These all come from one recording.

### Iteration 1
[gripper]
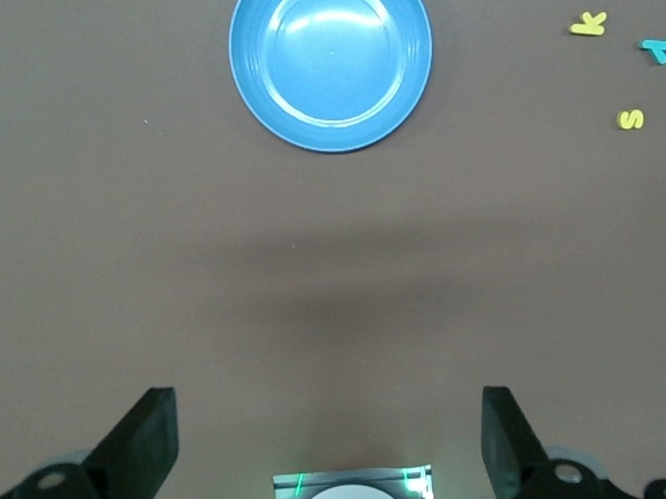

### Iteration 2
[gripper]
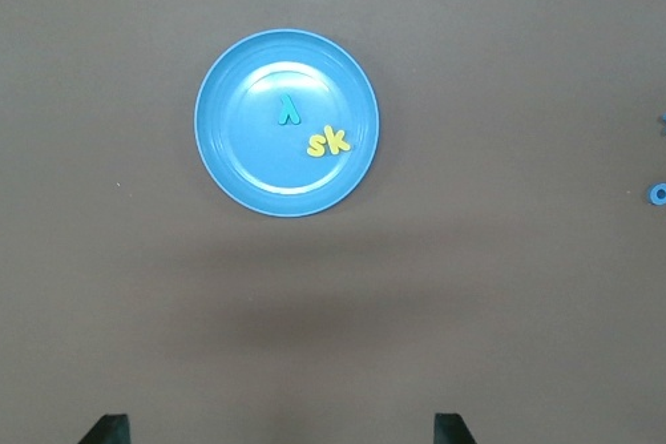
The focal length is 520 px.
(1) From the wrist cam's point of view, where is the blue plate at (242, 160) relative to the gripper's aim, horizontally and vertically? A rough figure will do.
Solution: 7 centimeters to the left and 10 centimeters up, roughly.
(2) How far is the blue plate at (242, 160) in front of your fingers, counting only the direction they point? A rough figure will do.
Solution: That'd be 42 centimeters.
